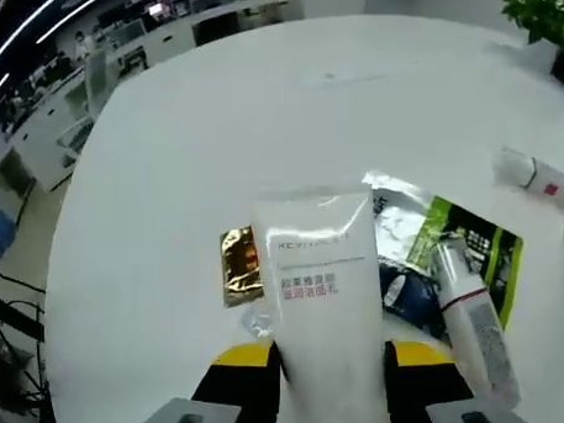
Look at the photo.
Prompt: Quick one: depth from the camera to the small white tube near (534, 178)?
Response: Roughly 171 mm from the viewpoint.

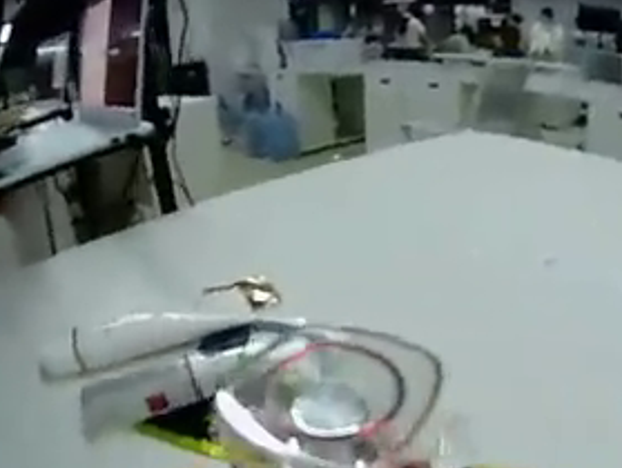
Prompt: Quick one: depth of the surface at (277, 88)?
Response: Roughly 3830 mm from the viewpoint.

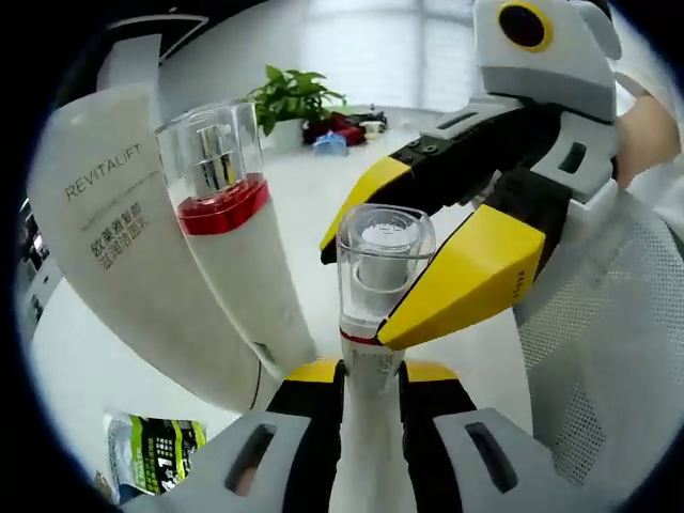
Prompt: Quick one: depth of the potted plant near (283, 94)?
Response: Roughly 629 mm from the viewpoint.

